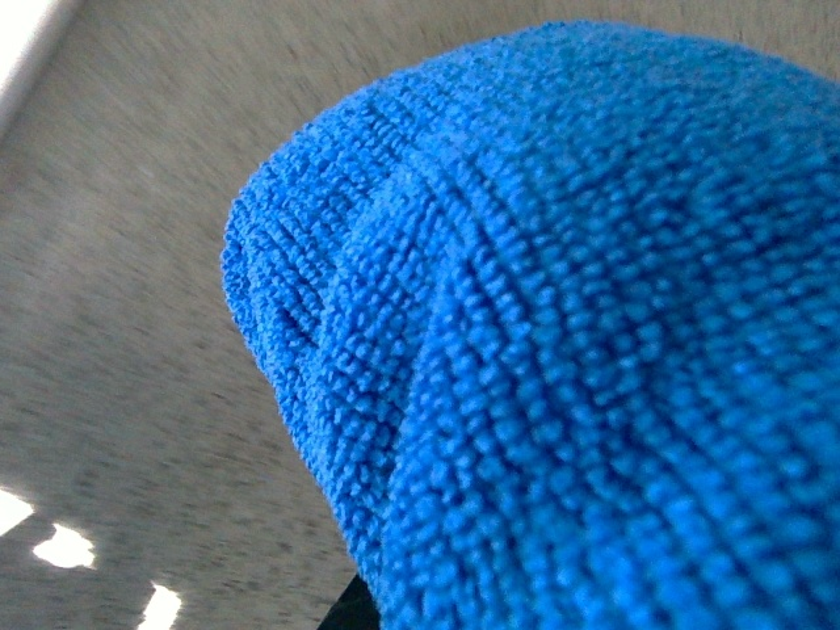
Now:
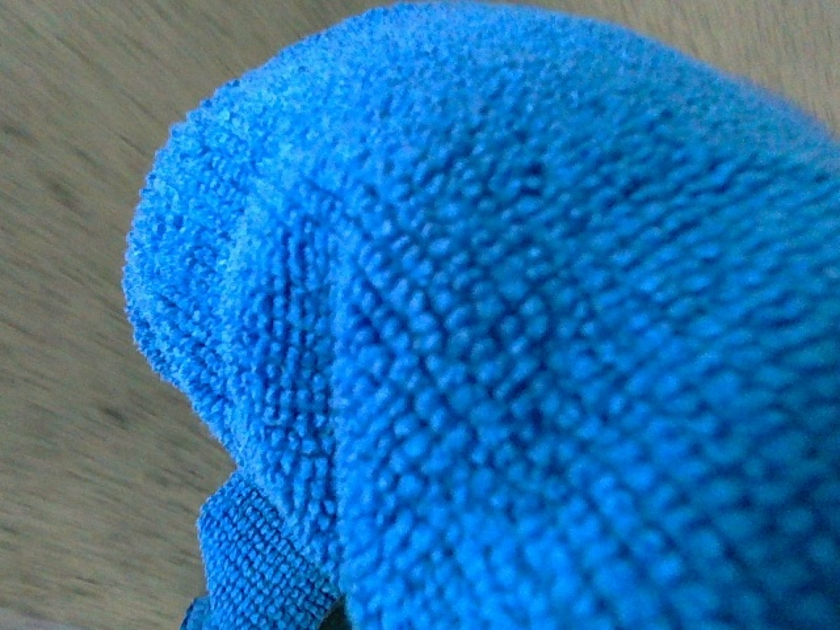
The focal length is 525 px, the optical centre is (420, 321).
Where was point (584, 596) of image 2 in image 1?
on the gripper
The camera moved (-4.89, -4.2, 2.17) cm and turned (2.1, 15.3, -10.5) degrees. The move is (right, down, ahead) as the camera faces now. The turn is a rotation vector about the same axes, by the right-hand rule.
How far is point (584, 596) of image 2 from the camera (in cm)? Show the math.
In image 1: it moves with the camera, so can't triangulate
Depth ≈ 4.3 cm
